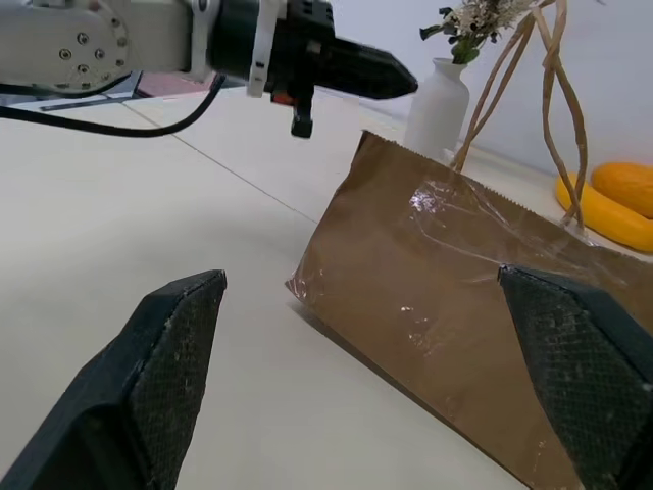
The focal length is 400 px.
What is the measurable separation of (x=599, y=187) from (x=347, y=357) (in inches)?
19.13

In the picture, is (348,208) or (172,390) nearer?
(172,390)

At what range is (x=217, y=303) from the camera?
0.317 feet

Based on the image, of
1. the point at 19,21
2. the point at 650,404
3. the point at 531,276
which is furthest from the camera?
the point at 19,21

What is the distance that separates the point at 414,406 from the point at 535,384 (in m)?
0.171

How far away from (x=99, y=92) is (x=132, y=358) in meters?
0.231

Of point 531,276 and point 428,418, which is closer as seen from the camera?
point 531,276

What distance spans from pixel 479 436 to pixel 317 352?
108mm

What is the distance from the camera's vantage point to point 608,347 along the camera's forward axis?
2.54 inches

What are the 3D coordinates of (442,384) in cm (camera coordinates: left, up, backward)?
(-7.1, -8.1, -23.4)

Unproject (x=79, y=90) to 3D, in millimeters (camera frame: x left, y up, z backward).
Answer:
(140, 90, -231)

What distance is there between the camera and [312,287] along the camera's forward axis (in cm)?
28.2

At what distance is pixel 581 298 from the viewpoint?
7.4 cm

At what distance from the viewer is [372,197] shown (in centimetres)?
26.7

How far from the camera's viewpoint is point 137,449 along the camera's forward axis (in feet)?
0.199

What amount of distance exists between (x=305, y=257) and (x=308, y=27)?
14.9 centimetres

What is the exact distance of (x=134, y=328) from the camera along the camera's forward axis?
7.0 cm

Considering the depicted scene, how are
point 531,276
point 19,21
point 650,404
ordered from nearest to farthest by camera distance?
point 650,404
point 531,276
point 19,21

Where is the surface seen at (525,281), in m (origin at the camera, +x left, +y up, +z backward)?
(-0.047, -0.008, -0.091)

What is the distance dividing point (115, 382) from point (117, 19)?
0.233 meters

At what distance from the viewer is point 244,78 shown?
26.4 cm

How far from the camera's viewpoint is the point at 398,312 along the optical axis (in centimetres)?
25.0
